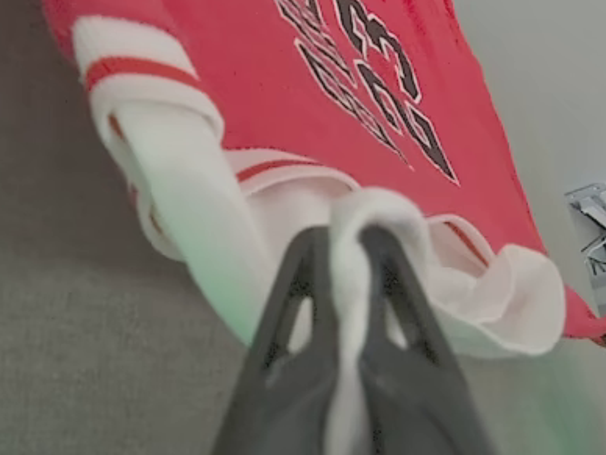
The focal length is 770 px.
Depth of pixel (128, 247) from the viewer? Tell me briefly. Measured from the camera, pixel (128, 247) is 22.1 cm away.
please estimate depth for pixel (21, 293)
Tell me briefly. The depth of pixel (21, 293) is 19.2 cm.
Where along the depth axis is pixel (374, 14), counting from the camera? Tell me briefly. Along the camera's viewing axis, pixel (374, 14) is 38.2 cm out.
